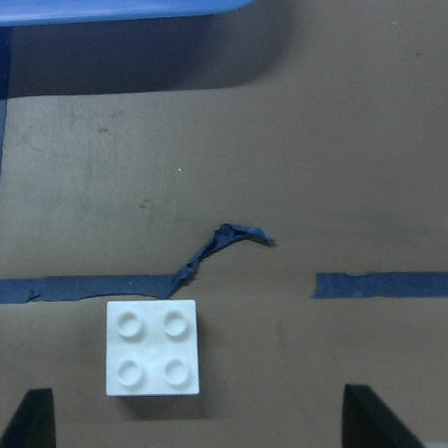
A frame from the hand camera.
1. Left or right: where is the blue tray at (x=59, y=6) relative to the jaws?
Left, that's it.
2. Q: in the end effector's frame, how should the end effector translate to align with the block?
About 1.6 cm to the left and 2.1 cm up.
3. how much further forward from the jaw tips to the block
Estimated 0.7 cm.
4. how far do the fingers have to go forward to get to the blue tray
Roughly 4.1 cm ahead of the tips.
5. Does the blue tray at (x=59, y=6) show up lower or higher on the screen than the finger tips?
In the photo, the blue tray at (x=59, y=6) appears higher than the finger tips.
